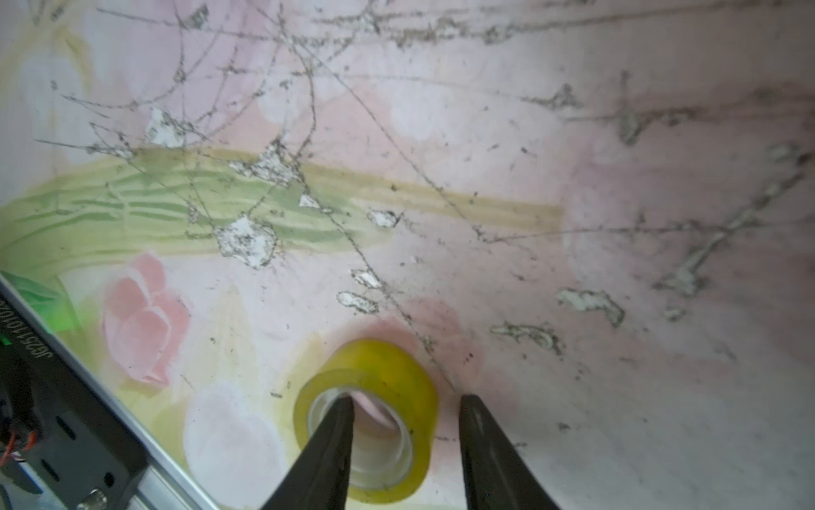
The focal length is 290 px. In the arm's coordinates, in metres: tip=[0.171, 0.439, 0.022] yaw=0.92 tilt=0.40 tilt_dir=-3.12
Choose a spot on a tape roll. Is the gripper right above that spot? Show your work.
Tape roll: pixel (372, 370)
Going straight down, the gripper lands at: (404, 413)
Offset right in the image ~ -0.009 m
Offset up in the image ~ 0.016 m
Image right, in the arm's axes = (cos(yaw), sin(yaw)) = (cos(0.92), sin(0.92)) = (0.606, 0.796)
Image up, in the arm's axes = (-sin(yaw), cos(yaw)) = (-0.796, 0.606)
Move = offset right * image right + offset up * image up = -0.009 * (0.606, 0.796) + 0.016 * (-0.796, 0.606) = (-0.018, 0.003) m
New position = tip + move = (0.171, 0.439) + (-0.018, 0.003) = (0.153, 0.442) m
Length of the move = sqrt((-0.018)**2 + 0.003**2) = 0.018 m
Lined up (within 0.02 m)? 0.018 < 0.02, so yes
